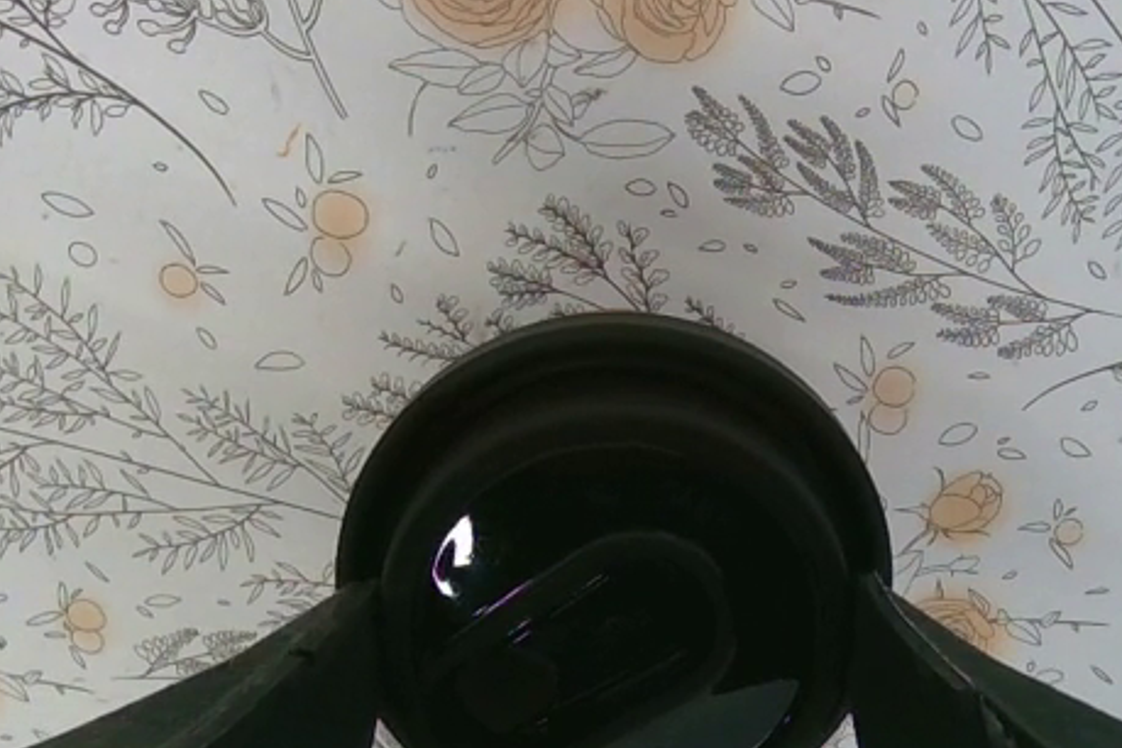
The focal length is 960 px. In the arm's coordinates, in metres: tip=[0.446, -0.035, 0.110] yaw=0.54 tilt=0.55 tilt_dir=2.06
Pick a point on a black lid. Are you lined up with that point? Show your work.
Black lid: pixel (587, 543)
Going straight down, the gripper lands at: (617, 603)
Error right in the picture ~ -0.004 m
Error up in the picture ~ 0.014 m
Picture right, in the arm's axes = (cos(yaw), sin(yaw)) = (cos(0.54), sin(0.54)) = (0.858, 0.514)
Picture up, in the arm's axes = (-sin(yaw), cos(yaw)) = (-0.514, 0.858)
Move = error right * picture right + error up * picture up = -0.004 * (0.858, 0.514) + 0.014 * (-0.514, 0.858) = (-0.011, 0.010) m
New position = tip + move = (0.446, -0.035) + (-0.011, 0.010) = (0.435, -0.025) m
Distance to move = sqrt((-0.011)**2 + 0.010**2) = 0.015 m
Lined up (within 0.02 m)? 0.015 < 0.02, so yes
